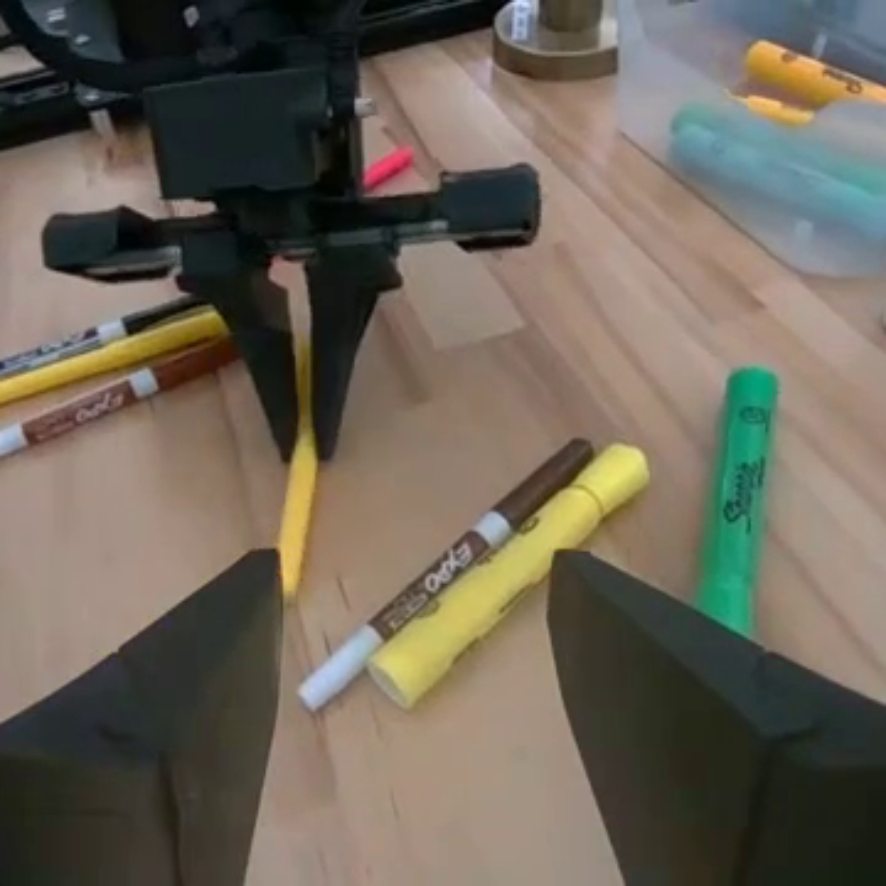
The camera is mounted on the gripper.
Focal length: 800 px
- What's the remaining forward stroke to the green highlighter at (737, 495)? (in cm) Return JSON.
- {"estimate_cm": 14.0}
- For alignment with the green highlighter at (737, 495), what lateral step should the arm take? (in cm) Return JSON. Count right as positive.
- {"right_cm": 11.4}
